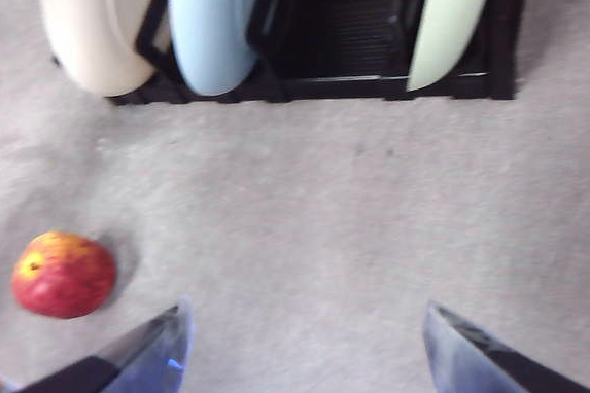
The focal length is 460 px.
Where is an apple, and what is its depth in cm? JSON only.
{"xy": [64, 276], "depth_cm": 37.3}
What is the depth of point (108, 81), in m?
0.40
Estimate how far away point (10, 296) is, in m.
0.47
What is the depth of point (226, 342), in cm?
34.9
